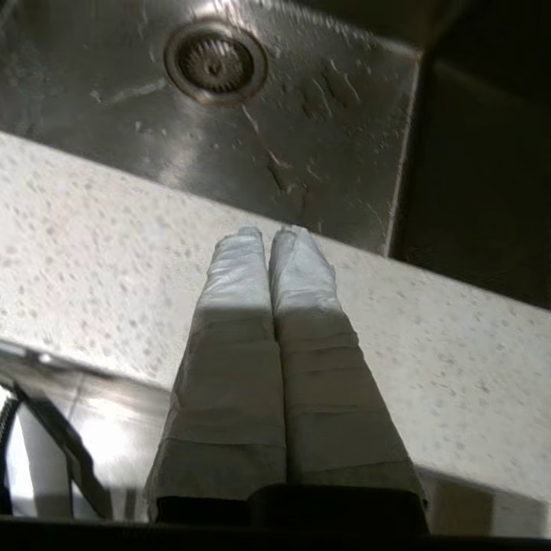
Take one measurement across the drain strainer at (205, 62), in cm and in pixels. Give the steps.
Physical size ≈ 11.5 cm
Endpoints: (165, 62), (265, 62)
Apparent size = 265 - 165 = 100 px
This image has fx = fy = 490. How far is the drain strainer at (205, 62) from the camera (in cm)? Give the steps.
Depth = focal length × physical size / apparent size = 490 × 11.5 / 100 = 56.4 cm
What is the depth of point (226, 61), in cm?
56.5
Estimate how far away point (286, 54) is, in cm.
57.8
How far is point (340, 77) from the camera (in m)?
0.578
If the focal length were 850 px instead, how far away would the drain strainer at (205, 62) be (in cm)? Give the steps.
Depth = focal length × physical size / apparent size = 850 × 11.5 / 100 = 97.8 cm
